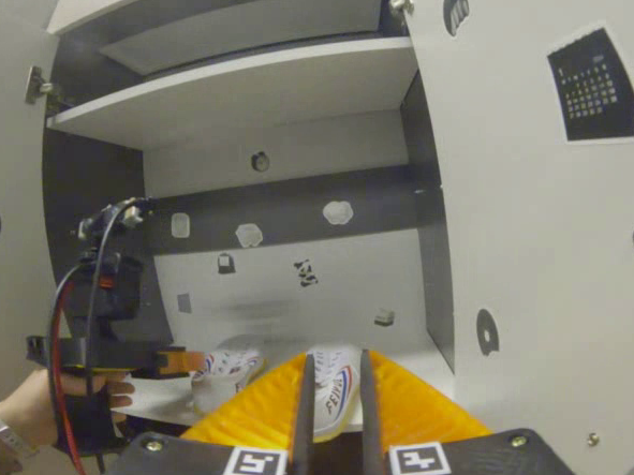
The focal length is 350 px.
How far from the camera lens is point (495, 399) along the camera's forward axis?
7.96 inches

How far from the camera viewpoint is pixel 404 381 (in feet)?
0.39

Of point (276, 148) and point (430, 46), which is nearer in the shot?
point (430, 46)

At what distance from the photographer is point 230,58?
567 mm

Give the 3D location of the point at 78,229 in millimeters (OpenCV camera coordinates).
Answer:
(-341, -5, 405)

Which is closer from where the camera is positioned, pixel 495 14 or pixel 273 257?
pixel 495 14

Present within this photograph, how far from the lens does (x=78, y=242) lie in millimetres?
402

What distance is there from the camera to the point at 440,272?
413 millimetres

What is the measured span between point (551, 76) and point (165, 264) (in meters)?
0.66

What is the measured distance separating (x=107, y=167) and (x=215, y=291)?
313 millimetres

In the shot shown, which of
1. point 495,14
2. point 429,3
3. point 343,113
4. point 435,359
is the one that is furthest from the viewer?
point 343,113

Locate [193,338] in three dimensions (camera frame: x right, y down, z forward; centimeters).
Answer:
(-24.4, 22.8, 62.2)

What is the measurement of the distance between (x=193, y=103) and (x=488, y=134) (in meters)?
0.37

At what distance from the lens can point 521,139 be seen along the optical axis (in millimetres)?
135

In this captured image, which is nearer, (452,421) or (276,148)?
(452,421)

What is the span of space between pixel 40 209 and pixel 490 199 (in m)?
0.47

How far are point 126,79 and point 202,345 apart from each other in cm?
60.1

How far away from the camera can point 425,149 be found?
1.258 ft

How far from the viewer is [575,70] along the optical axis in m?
0.08

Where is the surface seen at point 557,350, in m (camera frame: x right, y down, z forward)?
(0.109, 0.062, 0.122)

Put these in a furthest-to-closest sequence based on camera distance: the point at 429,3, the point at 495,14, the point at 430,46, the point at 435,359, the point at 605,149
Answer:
the point at 435,359
the point at 430,46
the point at 429,3
the point at 495,14
the point at 605,149

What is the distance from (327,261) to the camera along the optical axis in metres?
0.58

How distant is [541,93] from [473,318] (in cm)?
20.1
